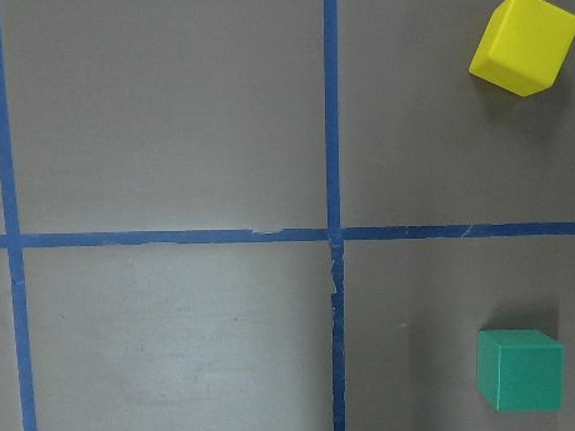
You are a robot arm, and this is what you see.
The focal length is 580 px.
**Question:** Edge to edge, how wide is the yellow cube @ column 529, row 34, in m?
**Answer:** Close to 0.058 m.

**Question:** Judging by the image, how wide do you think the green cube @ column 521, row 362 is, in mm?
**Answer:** I'd say 63 mm.

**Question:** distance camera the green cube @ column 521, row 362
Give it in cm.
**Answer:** It's 41.8 cm away.

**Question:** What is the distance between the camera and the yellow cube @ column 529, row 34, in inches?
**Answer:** About 15.3 in.

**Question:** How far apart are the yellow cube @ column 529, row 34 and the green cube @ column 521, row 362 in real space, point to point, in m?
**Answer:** Best guess: 0.227 m.

